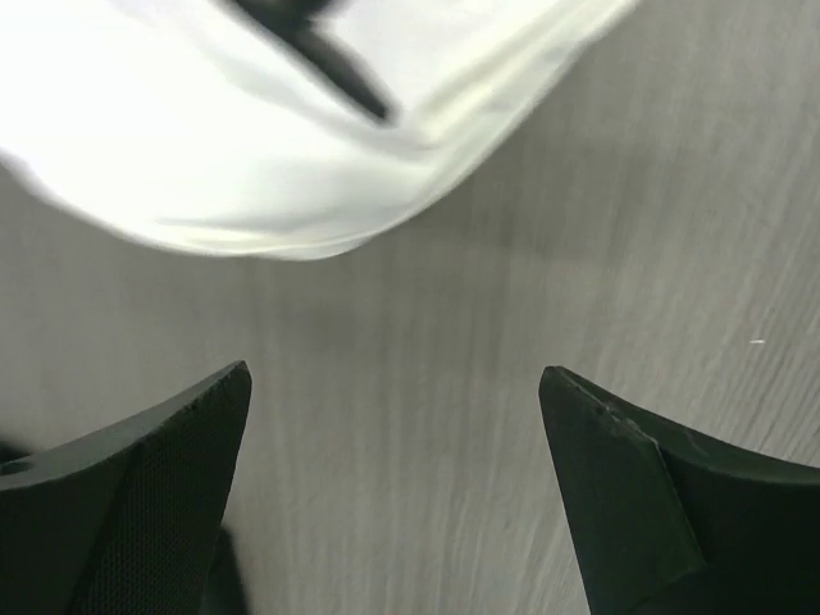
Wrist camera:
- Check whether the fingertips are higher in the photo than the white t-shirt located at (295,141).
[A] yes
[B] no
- [B] no
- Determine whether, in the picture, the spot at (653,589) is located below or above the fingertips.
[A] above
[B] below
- [B] below
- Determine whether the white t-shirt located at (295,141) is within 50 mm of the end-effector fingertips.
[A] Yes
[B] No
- [B] No
